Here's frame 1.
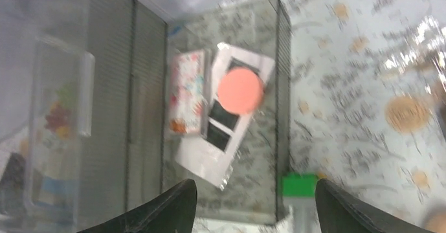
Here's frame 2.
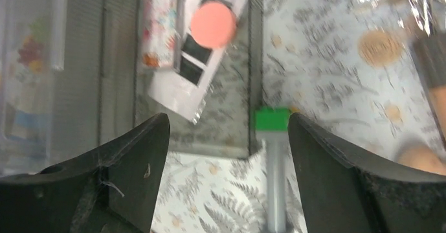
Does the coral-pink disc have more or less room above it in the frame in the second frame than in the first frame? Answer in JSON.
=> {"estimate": "less"}
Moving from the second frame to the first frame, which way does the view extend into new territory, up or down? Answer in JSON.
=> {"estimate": "up"}
